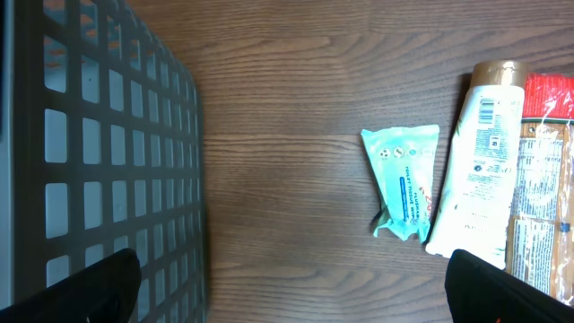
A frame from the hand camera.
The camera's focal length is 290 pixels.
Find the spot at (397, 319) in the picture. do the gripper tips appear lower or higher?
higher
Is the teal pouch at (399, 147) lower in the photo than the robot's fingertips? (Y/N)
N
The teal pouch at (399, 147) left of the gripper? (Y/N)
N
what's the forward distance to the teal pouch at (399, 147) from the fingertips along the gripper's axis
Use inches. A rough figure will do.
9
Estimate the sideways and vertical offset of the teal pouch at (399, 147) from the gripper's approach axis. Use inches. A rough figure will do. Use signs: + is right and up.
[5, -2]
